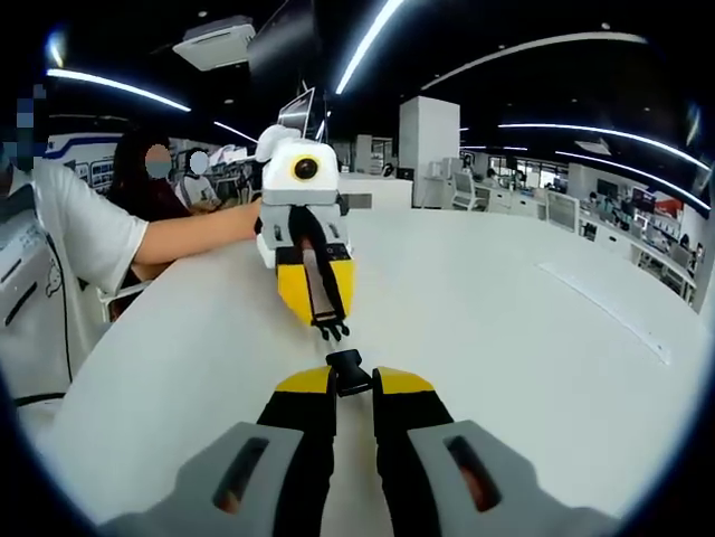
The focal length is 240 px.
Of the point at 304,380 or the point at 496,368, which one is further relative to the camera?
the point at 496,368

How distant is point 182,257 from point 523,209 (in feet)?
9.279

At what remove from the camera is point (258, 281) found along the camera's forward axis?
0.249 m

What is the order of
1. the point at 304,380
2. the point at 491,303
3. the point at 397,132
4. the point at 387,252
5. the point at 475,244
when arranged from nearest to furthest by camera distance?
the point at 304,380
the point at 491,303
the point at 387,252
the point at 475,244
the point at 397,132

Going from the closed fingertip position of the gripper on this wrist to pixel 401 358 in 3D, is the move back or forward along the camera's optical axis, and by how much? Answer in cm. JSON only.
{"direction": "forward", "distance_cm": 2.1}

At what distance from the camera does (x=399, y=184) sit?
2068mm

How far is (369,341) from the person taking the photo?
0.540ft

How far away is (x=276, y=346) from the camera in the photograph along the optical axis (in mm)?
157

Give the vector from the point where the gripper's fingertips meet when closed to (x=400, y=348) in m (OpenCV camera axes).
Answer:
(0.020, 0.002, 0.030)

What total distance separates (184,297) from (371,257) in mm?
239

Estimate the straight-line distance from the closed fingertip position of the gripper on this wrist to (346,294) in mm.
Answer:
64

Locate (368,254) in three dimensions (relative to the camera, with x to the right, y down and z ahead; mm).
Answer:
(16, -18, 324)

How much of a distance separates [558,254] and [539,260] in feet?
0.331

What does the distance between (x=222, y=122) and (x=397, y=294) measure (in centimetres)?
663.2

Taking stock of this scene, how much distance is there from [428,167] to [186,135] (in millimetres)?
6002

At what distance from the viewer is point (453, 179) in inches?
135.02

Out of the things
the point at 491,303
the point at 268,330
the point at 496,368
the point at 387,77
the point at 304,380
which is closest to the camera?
the point at 304,380

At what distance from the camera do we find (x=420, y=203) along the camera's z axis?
4.581 metres

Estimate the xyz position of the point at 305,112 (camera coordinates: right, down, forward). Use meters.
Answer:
(-0.181, -0.548, 0.690)

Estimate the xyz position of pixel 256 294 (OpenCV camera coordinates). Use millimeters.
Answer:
(-101, 28, 222)

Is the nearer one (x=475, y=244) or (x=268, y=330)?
(x=268, y=330)

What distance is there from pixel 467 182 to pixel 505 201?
798 mm

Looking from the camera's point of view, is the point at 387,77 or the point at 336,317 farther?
the point at 387,77

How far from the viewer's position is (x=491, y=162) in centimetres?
478.5

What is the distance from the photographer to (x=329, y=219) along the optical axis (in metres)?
0.233

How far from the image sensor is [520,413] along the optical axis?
3.69 inches

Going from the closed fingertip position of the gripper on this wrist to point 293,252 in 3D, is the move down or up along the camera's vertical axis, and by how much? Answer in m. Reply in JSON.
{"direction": "up", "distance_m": 0.068}
